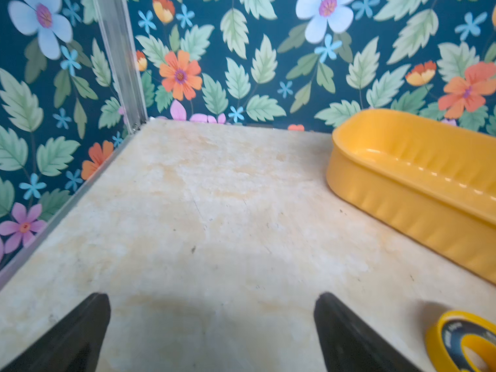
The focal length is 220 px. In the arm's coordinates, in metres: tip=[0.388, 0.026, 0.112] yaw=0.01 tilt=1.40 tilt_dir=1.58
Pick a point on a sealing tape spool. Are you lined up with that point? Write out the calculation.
Sealing tape spool: at (461, 331)
Going straight down, the gripper lands: below the image
Error right in the image ≈ 0.182 m
Error up in the image ≈ 0.020 m
Image right, in the arm's axes = (cos(yaw), sin(yaw)) = (cos(0.01), sin(0.01)) = (1.000, 0.010)
Image up, in the arm's axes = (-sin(yaw), cos(yaw)) = (-0.010, 1.000)
Move = error right · image right + error up · image up = 0.182 · (1.000, 0.010) + 0.020 · (-0.010, 1.000) = (0.182, 0.022) m
Target = tip + move = (0.388, 0.026) + (0.182, 0.022) = (0.570, 0.048) m
Distance to move = √(0.182² + 0.022²) = 0.183 m
Lined up (within 0.02 m)? 0.183 ≥ 0.02, so no
